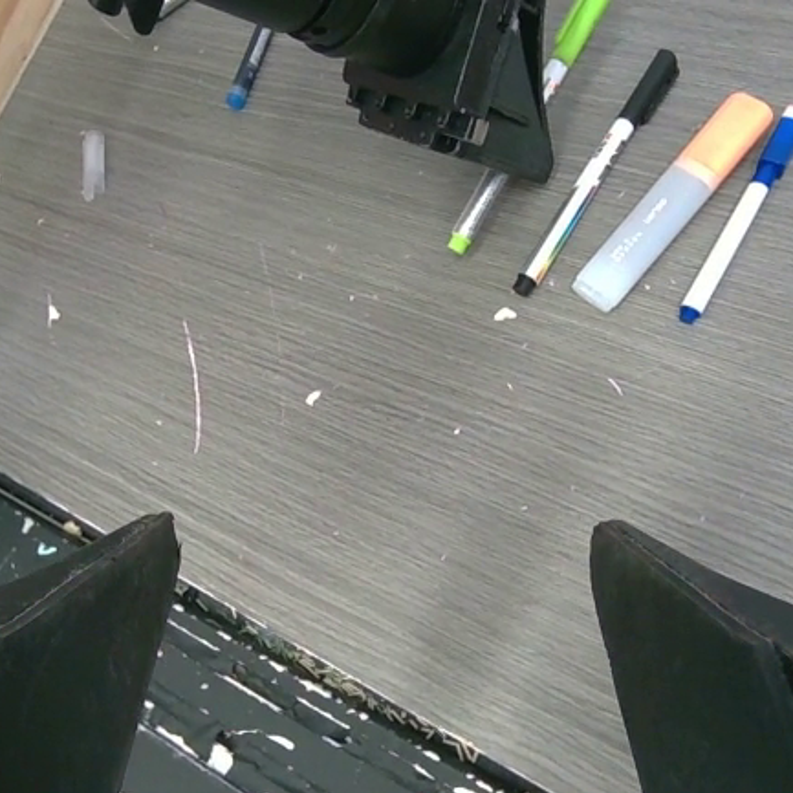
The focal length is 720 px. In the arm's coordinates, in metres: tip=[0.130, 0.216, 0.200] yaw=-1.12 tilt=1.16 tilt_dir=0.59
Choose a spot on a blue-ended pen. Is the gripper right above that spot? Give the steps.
Blue-ended pen: pixel (786, 138)
Where the gripper would land: (515, 591)
Offset right in the picture ≈ 0.133 m
Offset up in the picture ≈ 0.195 m
Picture right, in the arm's axes = (cos(yaw), sin(yaw)) = (cos(-1.12), sin(-1.12)) = (0.436, -0.900)
Picture up, in the arm's axes = (-sin(yaw), cos(yaw)) = (0.900, 0.436)
Move = offset right × picture right + offset up × picture up = 0.133 × (0.436, -0.900) + 0.195 × (0.900, 0.436) = (0.233, -0.035) m
Goal = tip + move = (0.130, 0.216) + (0.233, -0.035) = (0.363, 0.181) m
Distance to move = √(0.233² + (-0.035)²) = 0.236 m
Lined up (within 0.02 m)? 0.236 ≥ 0.02, so no
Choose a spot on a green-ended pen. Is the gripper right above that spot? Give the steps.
Green-ended pen: pixel (488, 191)
Where the gripper would land: (515, 591)
Offset right in the picture ≈ -0.002 m
Offset up in the picture ≈ 0.195 m
Picture right, in the arm's axes = (cos(yaw), sin(yaw)) = (cos(-1.12), sin(-1.12)) = (0.436, -0.900)
Picture up, in the arm's axes = (-sin(yaw), cos(yaw)) = (0.900, 0.436)
Move = offset right × picture right + offset up × picture up = -0.002 × (0.436, -0.900) + 0.195 × (0.900, 0.436) = (0.175, 0.087) m
Goal = tip + move = (0.130, 0.216) + (0.175, 0.087) = (0.305, 0.303) m
Distance to move = √(0.175² + 0.087²) = 0.195 m
Lined up (within 0.02 m)? 0.195 ≥ 0.02, so no
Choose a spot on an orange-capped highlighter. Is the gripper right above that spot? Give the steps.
Orange-capped highlighter: pixel (737, 127)
Where the gripper would land: (515, 591)
Offset right in the picture ≈ 0.113 m
Offset up in the picture ≈ 0.202 m
Picture right, in the arm's axes = (cos(yaw), sin(yaw)) = (cos(-1.12), sin(-1.12)) = (0.436, -0.900)
Picture up, in the arm's axes = (-sin(yaw), cos(yaw)) = (0.900, 0.436)
Move = offset right × picture right + offset up × picture up = 0.113 × (0.436, -0.900) + 0.202 × (0.900, 0.436) = (0.231, -0.014) m
Goal = tip + move = (0.130, 0.216) + (0.231, -0.014) = (0.361, 0.202) m
Distance to move = √(0.231² + (-0.014)²) = 0.231 m
Lined up (within 0.02 m)? 0.231 ≥ 0.02, so no
